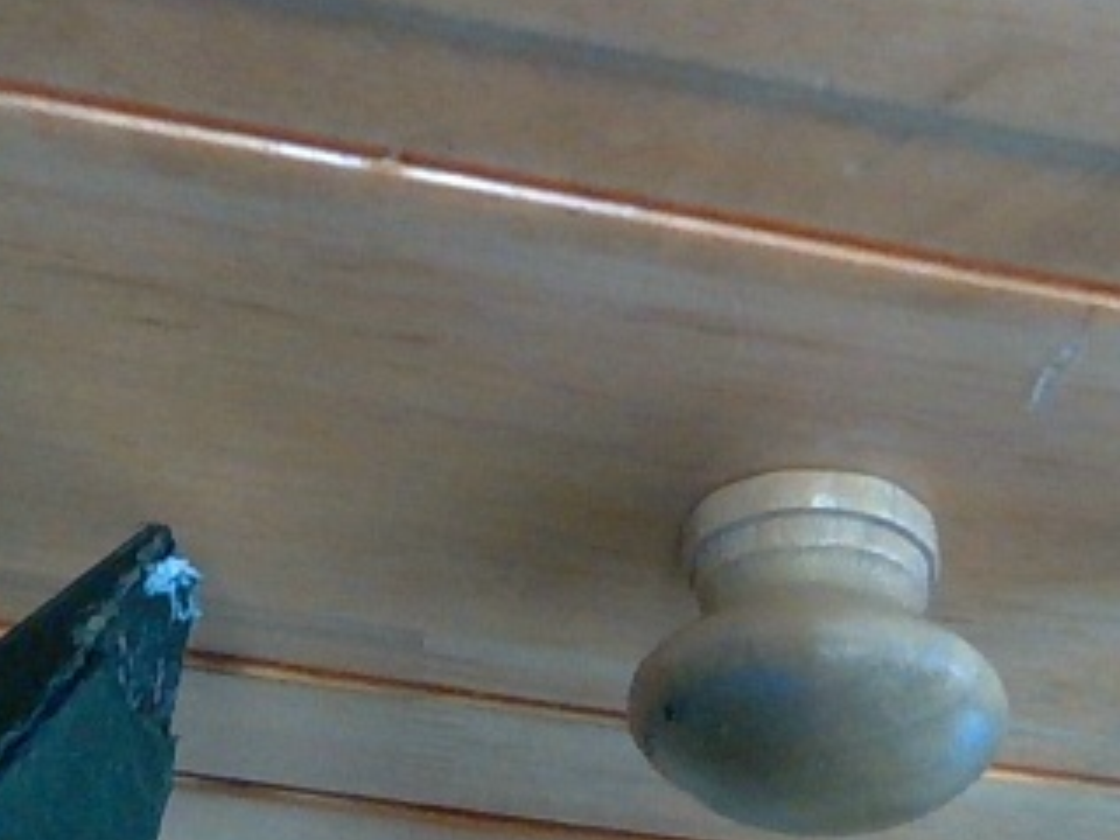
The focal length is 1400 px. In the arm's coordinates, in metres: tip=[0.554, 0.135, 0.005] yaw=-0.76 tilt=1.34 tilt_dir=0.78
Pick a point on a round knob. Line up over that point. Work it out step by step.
Round knob: at (820, 663)
Where the gripper would land: (731, 560)
Offset right in the image ≈ 0.003 m
Offset up in the image ≈ -0.012 m
Image right, in the arm's axes = (cos(yaw), sin(yaw)) = (cos(-0.76), sin(-0.76)) = (0.725, -0.689)
Image up, in the arm's axes = (-sin(yaw), cos(yaw)) = (0.689, 0.725)
Move = offset right × image right + offset up × image up = 0.003 × (0.725, -0.689) + (-0.012) × (0.689, 0.725) = (-0.006, -0.011) m
New position = tip + move = (0.554, 0.135) + (-0.006, -0.011) = (0.548, 0.124) m
Length of the move = √((-0.006)² + (-0.011)²) = 0.013 m
Lined up to begin with (within 0.02 m)? 0.013 < 0.02, so yes
